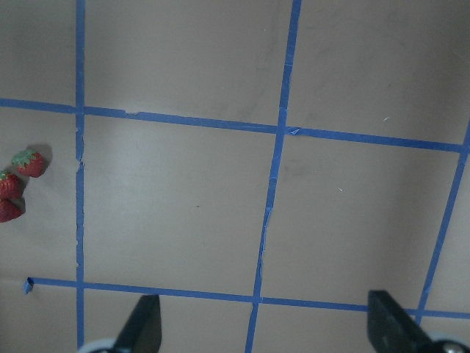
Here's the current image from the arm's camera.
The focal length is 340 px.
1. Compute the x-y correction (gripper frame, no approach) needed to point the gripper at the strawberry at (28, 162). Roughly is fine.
Move the gripper 25 centimetres to the left and 5 centimetres up.
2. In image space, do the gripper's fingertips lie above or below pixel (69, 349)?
In the frame, the gripper's fingertips are above pixel (69, 349).
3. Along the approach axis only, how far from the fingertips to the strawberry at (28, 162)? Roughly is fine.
The strawberry at (28, 162): 24 centimetres.
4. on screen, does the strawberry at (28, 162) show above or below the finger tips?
The strawberry at (28, 162) appears above the finger tips in the image.
